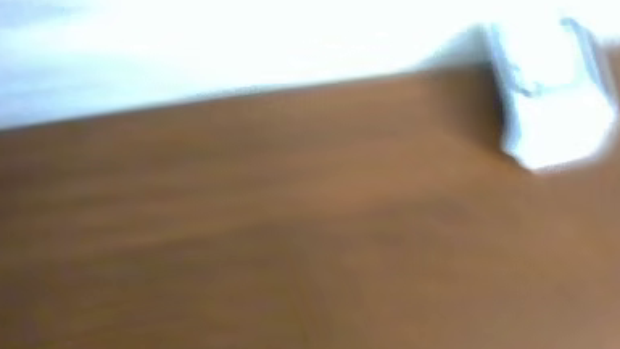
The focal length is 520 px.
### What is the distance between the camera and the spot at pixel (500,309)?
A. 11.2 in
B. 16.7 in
B

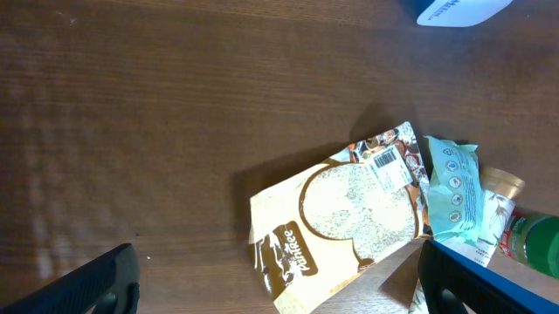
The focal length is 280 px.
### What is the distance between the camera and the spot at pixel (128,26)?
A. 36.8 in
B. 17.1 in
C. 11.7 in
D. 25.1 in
C

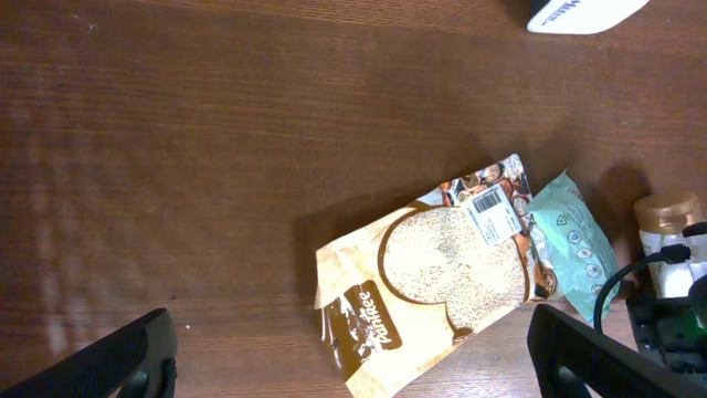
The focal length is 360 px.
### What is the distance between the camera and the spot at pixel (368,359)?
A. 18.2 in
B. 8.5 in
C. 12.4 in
C

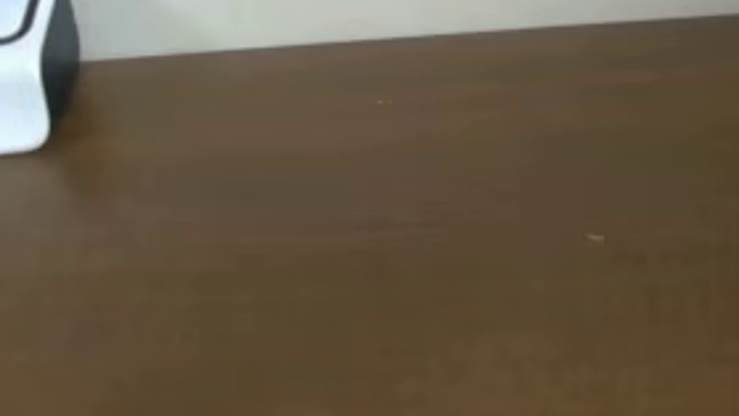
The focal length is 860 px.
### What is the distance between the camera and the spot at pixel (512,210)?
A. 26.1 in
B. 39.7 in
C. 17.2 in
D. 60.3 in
C

